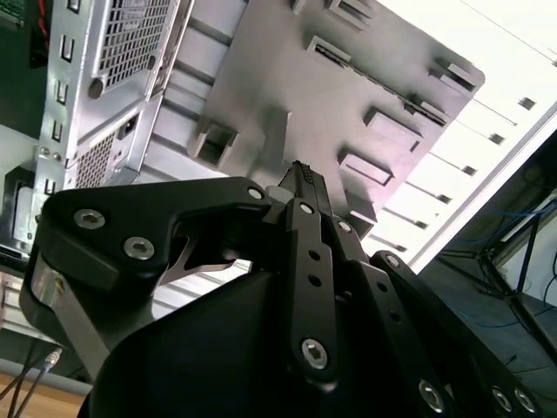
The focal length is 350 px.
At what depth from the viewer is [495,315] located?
63.91 inches

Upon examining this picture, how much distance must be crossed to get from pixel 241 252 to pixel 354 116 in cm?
24.9

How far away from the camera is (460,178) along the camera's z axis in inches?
14.49

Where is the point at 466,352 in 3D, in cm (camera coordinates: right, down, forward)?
(4.9, 3.8, 8.9)

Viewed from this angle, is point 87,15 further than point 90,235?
Yes

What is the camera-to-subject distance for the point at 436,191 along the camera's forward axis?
37.7 cm

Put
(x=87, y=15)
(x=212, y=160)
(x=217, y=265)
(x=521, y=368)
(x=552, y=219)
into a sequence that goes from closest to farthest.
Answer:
(x=217, y=265) < (x=87, y=15) < (x=212, y=160) < (x=552, y=219) < (x=521, y=368)

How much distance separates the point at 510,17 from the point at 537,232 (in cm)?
121.1

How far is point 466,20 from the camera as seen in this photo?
0.947 feet

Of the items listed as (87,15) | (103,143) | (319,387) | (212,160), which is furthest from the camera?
(212,160)

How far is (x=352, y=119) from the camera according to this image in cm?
33.3

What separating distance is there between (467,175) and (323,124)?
6.63 inches

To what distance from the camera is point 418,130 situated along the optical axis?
0.33 m

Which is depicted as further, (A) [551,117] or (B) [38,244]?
(A) [551,117]

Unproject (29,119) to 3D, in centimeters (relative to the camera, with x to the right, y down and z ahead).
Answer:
(-15.0, -5.2, 20.6)

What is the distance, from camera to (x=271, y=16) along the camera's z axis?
0.29 m

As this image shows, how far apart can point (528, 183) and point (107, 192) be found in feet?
4.65

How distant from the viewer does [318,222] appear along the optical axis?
4.69 inches

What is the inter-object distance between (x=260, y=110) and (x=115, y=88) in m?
0.15

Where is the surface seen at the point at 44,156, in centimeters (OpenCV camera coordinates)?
(-12.6, -2.7, 18.5)

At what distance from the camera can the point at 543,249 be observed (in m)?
1.27

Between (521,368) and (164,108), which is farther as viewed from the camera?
(521,368)

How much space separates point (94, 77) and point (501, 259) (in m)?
1.47
